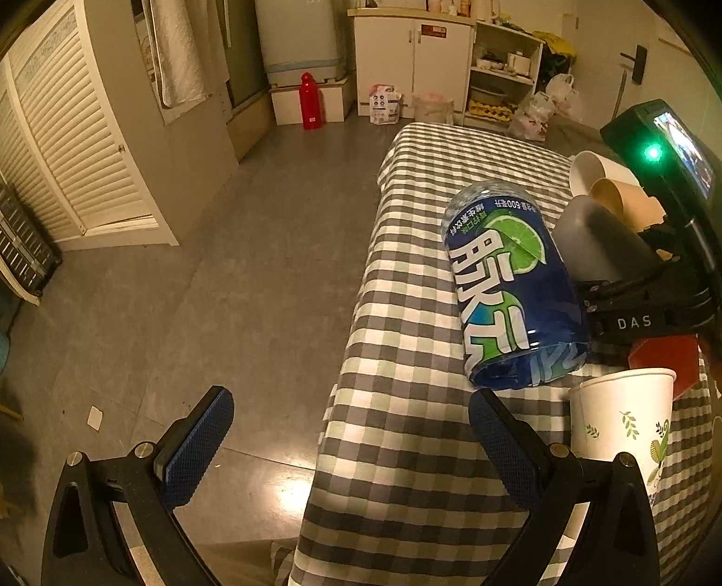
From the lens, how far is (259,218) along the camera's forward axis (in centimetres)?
104.1

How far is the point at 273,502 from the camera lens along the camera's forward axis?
0.50 m

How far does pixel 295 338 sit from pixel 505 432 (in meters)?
0.71

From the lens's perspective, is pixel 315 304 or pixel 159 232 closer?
pixel 315 304

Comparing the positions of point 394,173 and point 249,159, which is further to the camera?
point 249,159

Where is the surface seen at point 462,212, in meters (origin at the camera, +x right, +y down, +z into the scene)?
(0.057, -0.046, 0.151)

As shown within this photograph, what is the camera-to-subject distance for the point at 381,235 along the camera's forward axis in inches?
8.58

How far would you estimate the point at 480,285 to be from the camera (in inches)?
4.99

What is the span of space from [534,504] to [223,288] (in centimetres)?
93.4

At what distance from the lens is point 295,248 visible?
939 millimetres

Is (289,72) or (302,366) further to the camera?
(289,72)

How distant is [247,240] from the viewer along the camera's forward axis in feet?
3.19

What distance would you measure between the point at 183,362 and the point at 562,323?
0.86 m

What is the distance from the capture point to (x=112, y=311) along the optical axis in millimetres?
792

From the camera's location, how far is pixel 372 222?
39.86 inches

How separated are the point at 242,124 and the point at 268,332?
4.132ft

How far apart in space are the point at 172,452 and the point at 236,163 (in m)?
1.56

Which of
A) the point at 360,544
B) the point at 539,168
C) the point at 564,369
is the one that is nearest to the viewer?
the point at 360,544

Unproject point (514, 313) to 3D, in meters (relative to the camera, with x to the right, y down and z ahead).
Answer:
(0.062, 0.008, 0.105)

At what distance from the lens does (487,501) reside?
4.15 inches

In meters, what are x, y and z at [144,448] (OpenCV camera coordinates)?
(-0.063, 0.045, 0.056)

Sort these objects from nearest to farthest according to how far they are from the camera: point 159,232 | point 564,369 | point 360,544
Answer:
point 360,544, point 564,369, point 159,232

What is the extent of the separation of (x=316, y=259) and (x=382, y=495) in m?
0.83
